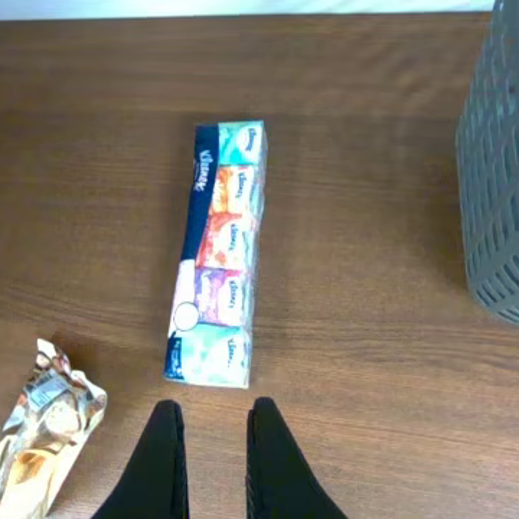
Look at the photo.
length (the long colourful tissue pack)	10.5 in
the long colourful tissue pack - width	2.8 in
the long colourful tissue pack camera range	17.7 in
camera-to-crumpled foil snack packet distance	17.4 in
